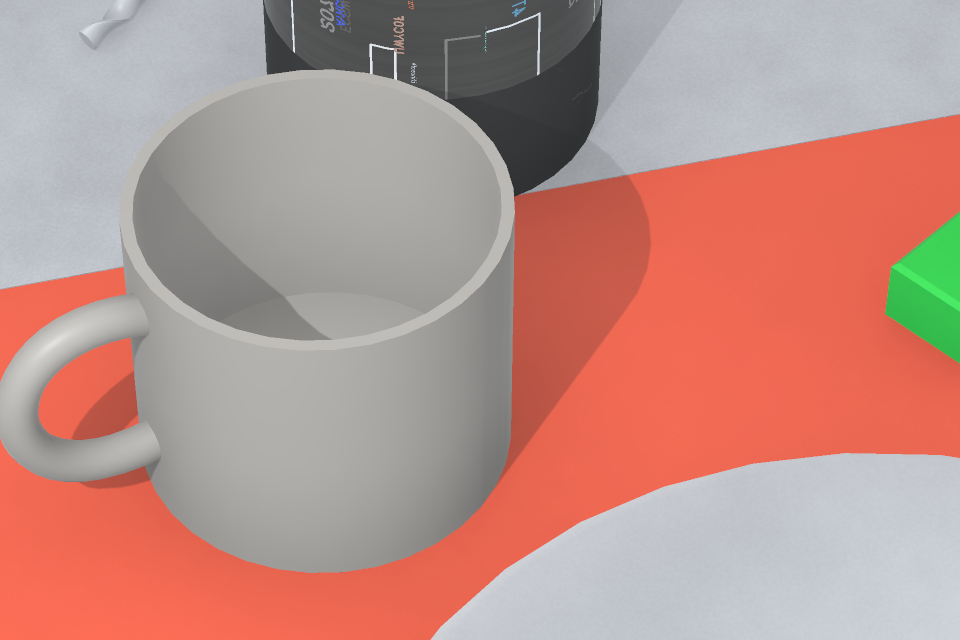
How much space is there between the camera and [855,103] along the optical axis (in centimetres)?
95.2

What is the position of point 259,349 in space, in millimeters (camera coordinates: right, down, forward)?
(-49, 7, 787)

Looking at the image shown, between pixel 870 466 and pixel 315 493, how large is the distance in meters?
0.131

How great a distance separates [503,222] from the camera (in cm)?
81.3

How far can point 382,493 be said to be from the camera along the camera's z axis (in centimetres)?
82.5

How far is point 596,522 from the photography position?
827mm

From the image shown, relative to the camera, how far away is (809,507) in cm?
83.5

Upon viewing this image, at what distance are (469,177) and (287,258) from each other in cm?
6.6

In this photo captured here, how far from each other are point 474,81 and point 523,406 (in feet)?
0.271

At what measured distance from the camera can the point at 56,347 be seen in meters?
0.802

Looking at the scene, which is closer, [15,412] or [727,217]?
[15,412]

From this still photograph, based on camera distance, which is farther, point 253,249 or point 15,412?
point 253,249

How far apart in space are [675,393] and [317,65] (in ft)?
0.402

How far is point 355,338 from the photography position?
0.788m

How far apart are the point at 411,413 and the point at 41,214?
0.157 meters

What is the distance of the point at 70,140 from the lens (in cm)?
94.1

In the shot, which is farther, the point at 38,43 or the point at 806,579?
the point at 38,43

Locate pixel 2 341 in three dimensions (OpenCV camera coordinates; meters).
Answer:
(-0.119, 0.005, 0.892)

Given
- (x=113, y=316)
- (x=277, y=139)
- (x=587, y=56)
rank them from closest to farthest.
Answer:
1. (x=113, y=316)
2. (x=277, y=139)
3. (x=587, y=56)

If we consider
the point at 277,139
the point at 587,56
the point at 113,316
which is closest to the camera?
the point at 113,316

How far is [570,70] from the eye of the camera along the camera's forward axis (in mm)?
911

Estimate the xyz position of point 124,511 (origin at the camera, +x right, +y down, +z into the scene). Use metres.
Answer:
(-0.085, 0.046, 0.855)

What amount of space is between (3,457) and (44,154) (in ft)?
0.343
